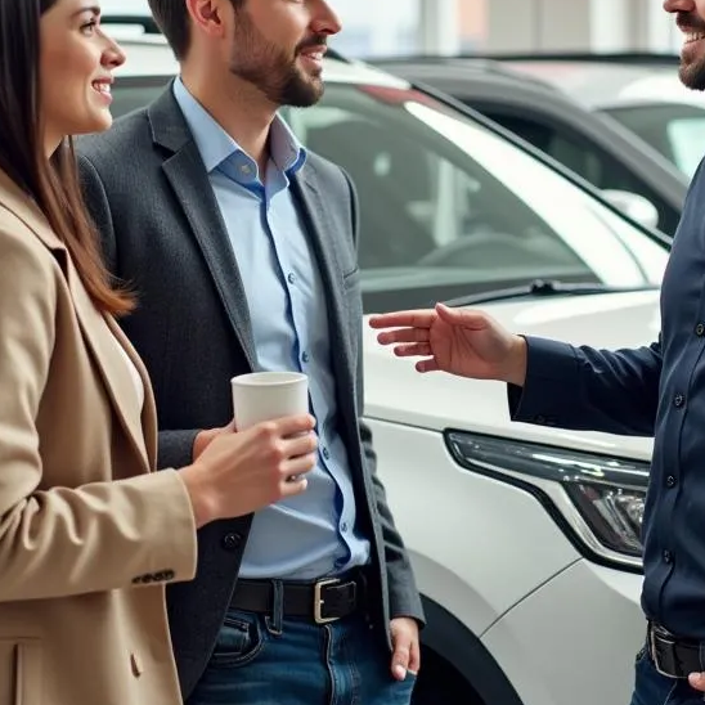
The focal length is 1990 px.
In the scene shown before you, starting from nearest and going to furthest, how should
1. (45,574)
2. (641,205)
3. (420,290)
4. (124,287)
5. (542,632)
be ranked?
(45,574), (124,287), (542,632), (420,290), (641,205)

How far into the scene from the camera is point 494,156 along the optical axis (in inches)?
149

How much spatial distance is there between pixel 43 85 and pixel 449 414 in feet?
3.30

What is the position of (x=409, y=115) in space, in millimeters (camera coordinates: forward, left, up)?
(3787, -109, 453)

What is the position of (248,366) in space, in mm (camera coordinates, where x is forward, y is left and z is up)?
(2095, 109, -14)

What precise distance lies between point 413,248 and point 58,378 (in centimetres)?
205

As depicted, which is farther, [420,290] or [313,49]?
[420,290]

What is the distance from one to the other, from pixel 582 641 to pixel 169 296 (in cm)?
74

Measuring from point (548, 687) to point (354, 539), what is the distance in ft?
1.44

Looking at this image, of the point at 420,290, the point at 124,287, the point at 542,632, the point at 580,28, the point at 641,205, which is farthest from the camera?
the point at 580,28

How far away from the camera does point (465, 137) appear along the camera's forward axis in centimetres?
383

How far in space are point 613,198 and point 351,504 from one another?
2.31m

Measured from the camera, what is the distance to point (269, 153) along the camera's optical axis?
2282 mm

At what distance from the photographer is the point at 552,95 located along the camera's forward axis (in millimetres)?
5031

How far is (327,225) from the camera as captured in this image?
2278 millimetres

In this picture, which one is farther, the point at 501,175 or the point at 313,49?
the point at 501,175

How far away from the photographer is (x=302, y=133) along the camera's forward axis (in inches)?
161

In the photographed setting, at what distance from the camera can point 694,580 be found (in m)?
2.01

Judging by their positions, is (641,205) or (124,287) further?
(641,205)

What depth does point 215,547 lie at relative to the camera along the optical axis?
2064 mm

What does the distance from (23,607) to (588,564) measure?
37.0 inches

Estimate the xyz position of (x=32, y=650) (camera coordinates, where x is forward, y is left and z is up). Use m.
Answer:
(1.73, 0.28, -0.26)

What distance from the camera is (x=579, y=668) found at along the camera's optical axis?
247 cm
